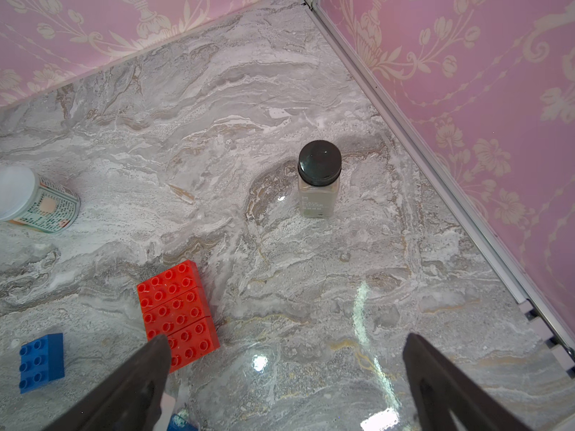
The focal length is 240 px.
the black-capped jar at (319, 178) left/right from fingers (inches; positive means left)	-1.2
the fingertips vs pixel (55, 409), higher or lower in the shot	higher
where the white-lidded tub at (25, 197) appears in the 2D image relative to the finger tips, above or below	above
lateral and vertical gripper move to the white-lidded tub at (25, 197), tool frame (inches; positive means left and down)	(12.4, 1.1)
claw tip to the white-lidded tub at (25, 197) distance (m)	0.374
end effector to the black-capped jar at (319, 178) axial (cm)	15.5
